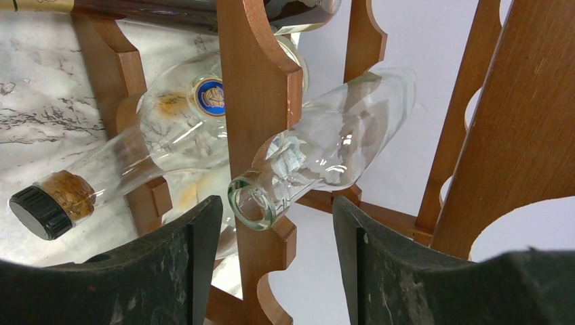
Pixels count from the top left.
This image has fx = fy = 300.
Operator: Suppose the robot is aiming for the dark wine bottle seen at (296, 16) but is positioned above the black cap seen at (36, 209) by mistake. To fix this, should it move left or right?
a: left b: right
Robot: b
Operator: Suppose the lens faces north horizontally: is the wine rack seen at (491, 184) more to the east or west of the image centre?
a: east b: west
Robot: a
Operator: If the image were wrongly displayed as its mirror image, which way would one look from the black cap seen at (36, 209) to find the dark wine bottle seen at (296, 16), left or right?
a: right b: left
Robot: b
